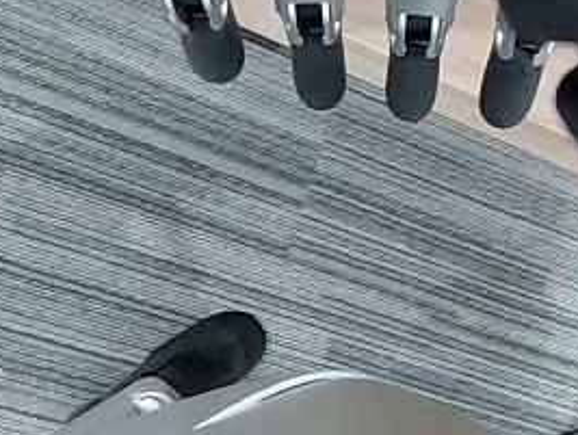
- pixel [31, 429] distance to camera: 60.1 cm
- depth at pixel [533, 295]: 69.9 cm
- est. distance pixel [31, 429] to pixel [245, 338]: 19.6 cm
- pixel [245, 338] depth value: 62.2 cm
- pixel [431, 321] distance from viewpoint: 67.6 cm
- pixel [416, 128] → pixel [431, 321] length: 20.4 cm
